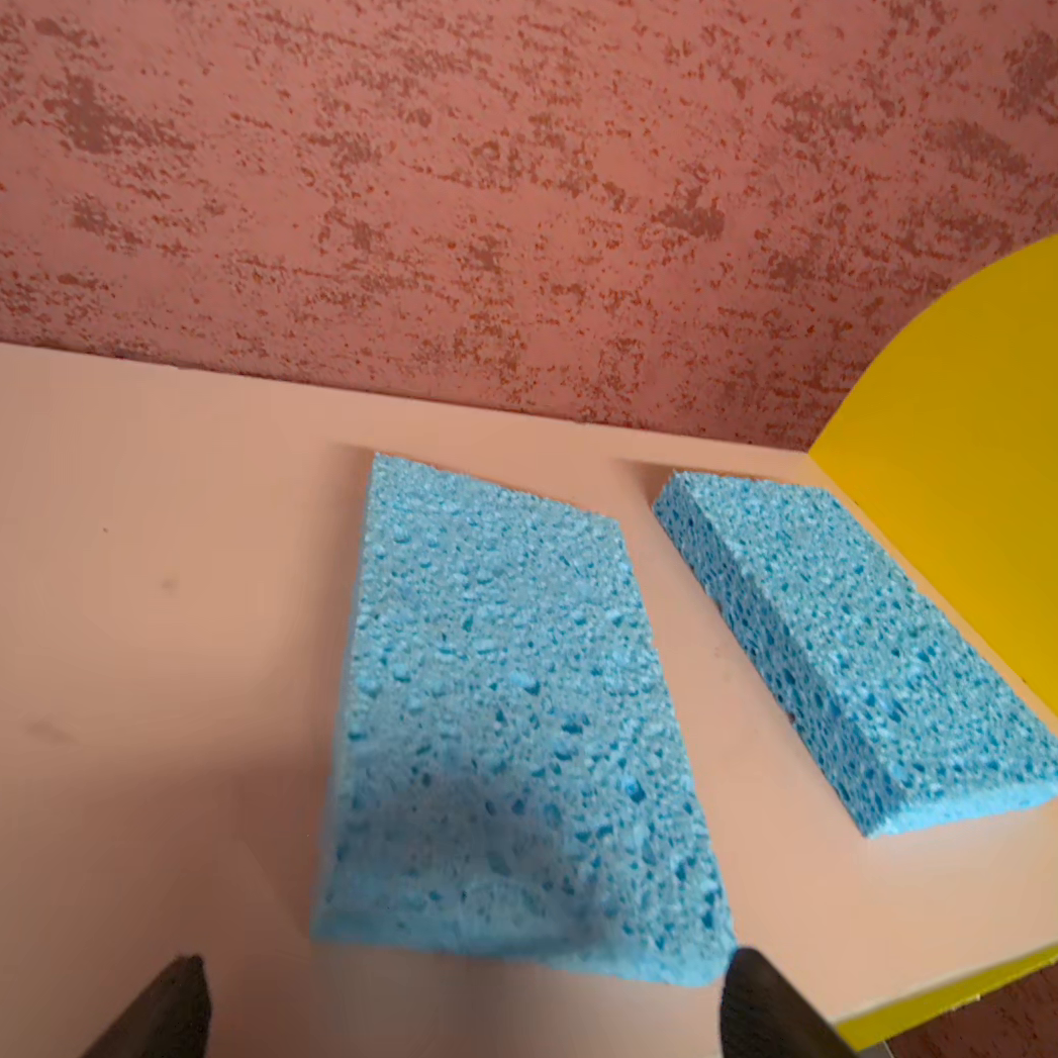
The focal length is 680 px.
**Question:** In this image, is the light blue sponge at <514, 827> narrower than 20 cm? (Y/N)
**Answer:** Y

